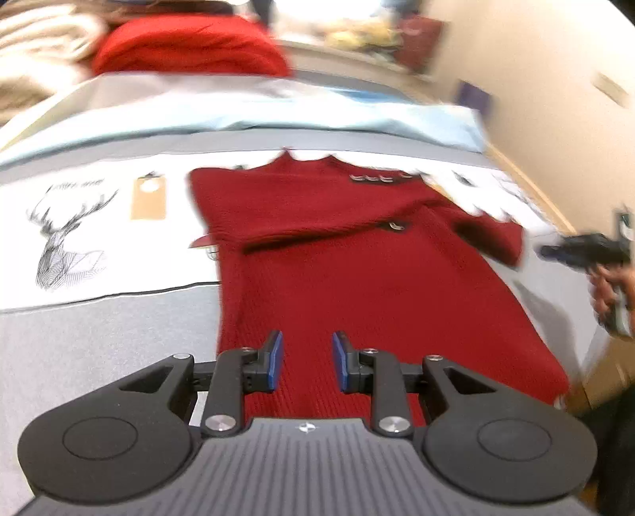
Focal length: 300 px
Operator: Where in the image can you see the folded red blanket?
Robot: column 187, row 48
Operator: Check if pixel column 483, row 389 is closer to camera than the pale blue sheet at column 278, row 115. Reply YES or NO.
Robot: YES
Operator: Of pixel column 85, row 345 and pixel column 382, row 175, which has the smaller depth?
Robot: pixel column 85, row 345
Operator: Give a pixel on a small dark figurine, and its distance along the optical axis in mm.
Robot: Not visible
Operator: Based on this photo, what's the distance between pixel column 167, row 79 and pixel column 189, row 101 in mm? Roughly is fine. Number only.
Robot: 95
